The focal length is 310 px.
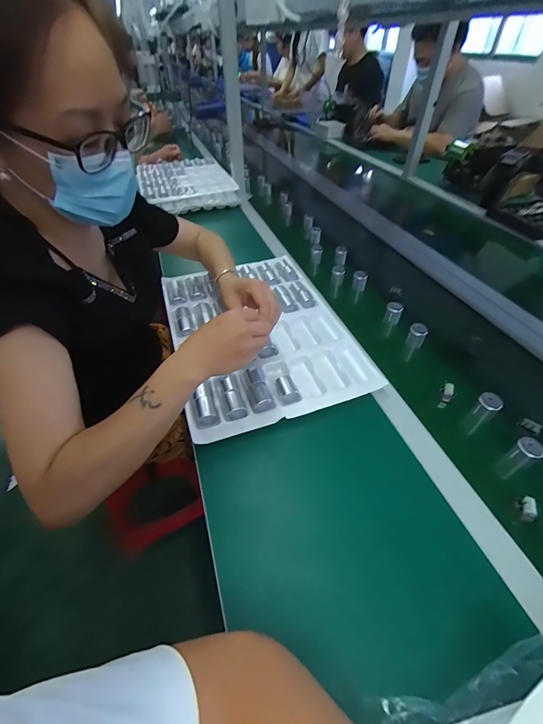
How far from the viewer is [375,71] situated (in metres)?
1.895

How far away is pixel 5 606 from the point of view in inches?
37.64

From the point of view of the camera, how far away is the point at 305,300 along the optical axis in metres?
0.646

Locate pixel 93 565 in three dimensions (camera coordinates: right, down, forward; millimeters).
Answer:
(-578, 659, 1013)

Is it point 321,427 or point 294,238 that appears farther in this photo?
point 294,238

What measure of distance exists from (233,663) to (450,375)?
1.728ft

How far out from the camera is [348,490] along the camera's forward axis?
45.8 cm

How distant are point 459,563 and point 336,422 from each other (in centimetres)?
22.2

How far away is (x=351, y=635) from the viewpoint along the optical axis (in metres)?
0.388

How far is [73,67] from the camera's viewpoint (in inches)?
11.43

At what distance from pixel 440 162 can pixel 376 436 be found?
1474mm

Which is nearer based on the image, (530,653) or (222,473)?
(530,653)

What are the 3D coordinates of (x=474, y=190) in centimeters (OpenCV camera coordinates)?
(74.0, -62.6, 114.2)

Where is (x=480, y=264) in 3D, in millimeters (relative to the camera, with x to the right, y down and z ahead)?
(838, -392, 1256)

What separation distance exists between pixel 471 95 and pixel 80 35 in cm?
166.4

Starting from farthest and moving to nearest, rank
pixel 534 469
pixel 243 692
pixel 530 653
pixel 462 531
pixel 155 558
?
pixel 155 558 → pixel 534 469 → pixel 462 531 → pixel 530 653 → pixel 243 692

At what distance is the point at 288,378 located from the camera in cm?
50.7

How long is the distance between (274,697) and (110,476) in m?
0.253

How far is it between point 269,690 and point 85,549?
107.7 cm

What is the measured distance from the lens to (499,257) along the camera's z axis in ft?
3.921

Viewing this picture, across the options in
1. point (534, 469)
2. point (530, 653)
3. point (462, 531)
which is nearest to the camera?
point (530, 653)

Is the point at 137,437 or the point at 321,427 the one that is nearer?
the point at 137,437

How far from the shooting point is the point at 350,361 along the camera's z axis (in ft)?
1.793
